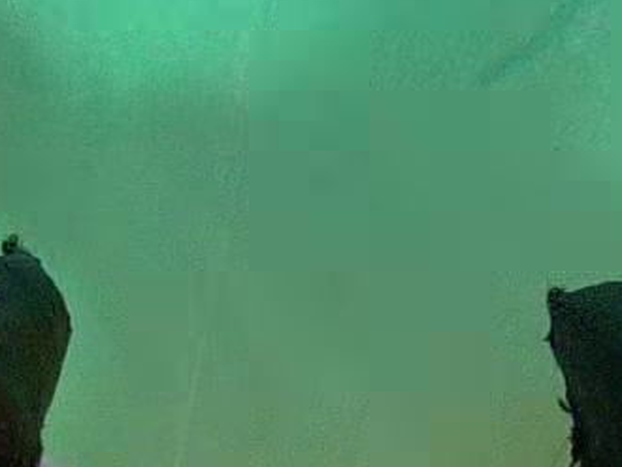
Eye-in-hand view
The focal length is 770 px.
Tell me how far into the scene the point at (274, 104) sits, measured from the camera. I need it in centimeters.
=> 23 centimeters.
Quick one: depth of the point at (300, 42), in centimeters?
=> 22 centimeters.
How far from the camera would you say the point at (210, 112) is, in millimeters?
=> 239 millimeters.
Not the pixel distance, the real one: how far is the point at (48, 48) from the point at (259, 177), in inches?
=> 4 inches.
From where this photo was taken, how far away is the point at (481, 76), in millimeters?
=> 196 millimeters.
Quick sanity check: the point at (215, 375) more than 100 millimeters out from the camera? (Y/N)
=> Y.
